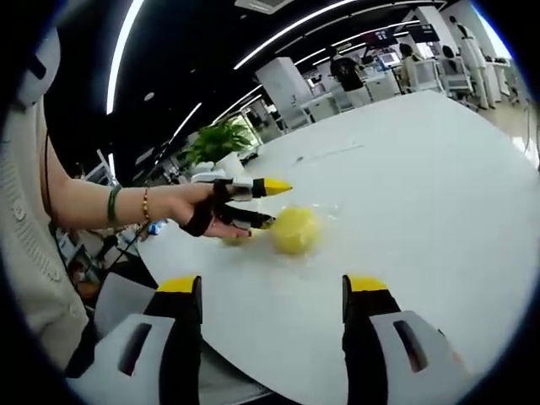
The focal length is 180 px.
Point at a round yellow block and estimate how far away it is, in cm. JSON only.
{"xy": [295, 228], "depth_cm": 26.8}
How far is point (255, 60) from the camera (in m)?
4.052
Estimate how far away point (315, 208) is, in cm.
34.7
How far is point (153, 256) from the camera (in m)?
0.688
